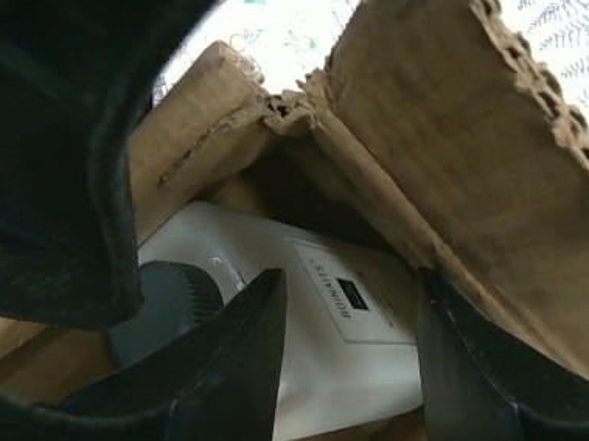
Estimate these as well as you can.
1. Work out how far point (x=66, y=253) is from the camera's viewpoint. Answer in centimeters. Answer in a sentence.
That's 10.3 centimetres.
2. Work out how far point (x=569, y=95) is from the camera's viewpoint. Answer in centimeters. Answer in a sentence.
That's 34.0 centimetres.
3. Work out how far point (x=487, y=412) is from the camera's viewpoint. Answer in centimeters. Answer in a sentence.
That's 6.9 centimetres.
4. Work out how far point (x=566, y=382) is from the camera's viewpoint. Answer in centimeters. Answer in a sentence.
That's 7.8 centimetres.
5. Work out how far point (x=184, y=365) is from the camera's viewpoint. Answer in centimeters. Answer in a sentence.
That's 8.9 centimetres.
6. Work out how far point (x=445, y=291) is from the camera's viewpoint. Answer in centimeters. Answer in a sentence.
That's 12.4 centimetres.
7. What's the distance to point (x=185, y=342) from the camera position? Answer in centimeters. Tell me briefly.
9.9 centimetres, roughly.
